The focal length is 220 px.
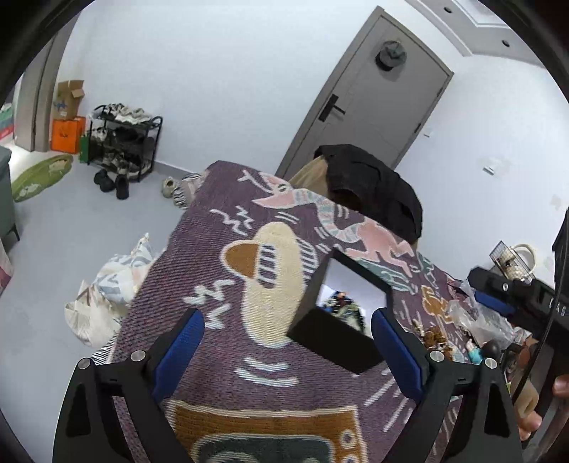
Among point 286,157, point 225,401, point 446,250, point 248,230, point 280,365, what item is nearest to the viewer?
point 225,401

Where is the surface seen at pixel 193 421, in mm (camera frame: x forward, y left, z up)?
(111, 68, -127)

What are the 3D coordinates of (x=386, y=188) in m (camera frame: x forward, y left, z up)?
(0.690, -0.349, 0.207)

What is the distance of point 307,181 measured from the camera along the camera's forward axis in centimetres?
65.9

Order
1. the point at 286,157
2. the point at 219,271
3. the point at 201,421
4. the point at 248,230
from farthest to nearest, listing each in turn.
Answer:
the point at 286,157
the point at 248,230
the point at 219,271
the point at 201,421

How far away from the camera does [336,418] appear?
0.161 meters

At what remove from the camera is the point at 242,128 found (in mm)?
1414

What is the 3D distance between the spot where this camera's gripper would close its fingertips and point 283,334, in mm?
100

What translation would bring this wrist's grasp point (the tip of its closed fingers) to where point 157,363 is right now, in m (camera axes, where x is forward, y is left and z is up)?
(-0.069, 0.047, -0.007)

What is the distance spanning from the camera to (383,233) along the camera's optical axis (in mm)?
511

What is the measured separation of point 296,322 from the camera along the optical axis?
20.3 centimetres

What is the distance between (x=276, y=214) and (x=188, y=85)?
1.498 m

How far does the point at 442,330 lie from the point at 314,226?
14.77 inches

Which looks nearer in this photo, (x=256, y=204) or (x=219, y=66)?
(x=256, y=204)

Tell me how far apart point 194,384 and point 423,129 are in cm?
205.3

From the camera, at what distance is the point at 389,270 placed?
0.446m

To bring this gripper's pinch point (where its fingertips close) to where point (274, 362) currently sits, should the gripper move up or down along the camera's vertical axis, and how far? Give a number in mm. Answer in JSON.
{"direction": "down", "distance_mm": 73}

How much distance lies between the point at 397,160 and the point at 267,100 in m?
1.162

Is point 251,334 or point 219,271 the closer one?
point 251,334

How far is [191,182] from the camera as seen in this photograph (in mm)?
381

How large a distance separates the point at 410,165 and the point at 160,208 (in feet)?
6.239

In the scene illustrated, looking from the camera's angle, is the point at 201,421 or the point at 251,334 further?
the point at 251,334

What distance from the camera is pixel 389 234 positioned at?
51.8 centimetres

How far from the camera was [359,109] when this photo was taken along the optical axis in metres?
1.336

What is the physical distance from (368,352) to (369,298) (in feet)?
0.365

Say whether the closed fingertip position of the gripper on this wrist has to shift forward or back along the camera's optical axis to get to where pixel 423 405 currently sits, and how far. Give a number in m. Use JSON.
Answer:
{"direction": "back", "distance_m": 0.088}

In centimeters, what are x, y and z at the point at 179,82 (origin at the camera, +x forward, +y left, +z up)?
(109.9, 77.5, 119.3)
